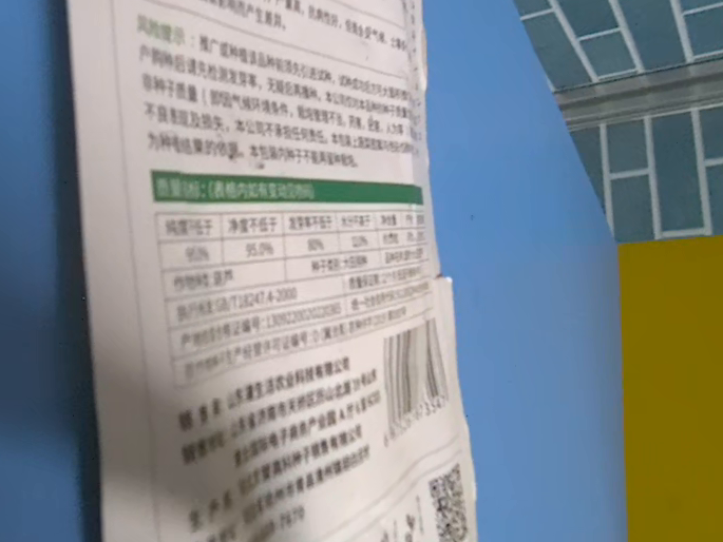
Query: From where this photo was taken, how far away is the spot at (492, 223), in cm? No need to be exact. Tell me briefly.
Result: Looking through the camera, the spot at (492, 223) is about 21cm away.
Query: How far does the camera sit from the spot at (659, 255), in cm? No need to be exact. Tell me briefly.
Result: The distance between the lens and the spot at (659, 255) is 40cm.
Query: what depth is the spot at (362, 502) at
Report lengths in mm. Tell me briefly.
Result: The distance between the lens and the spot at (362, 502) is 129mm.
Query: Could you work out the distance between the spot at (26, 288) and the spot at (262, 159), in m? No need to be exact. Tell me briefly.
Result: Going straight from the spot at (26, 288) to the spot at (262, 159) covers 0.05m.
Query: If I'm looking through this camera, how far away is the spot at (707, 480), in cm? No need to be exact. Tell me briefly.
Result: Looking through the camera, the spot at (707, 480) is about 36cm away.
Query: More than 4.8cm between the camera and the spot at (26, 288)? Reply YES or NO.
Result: YES
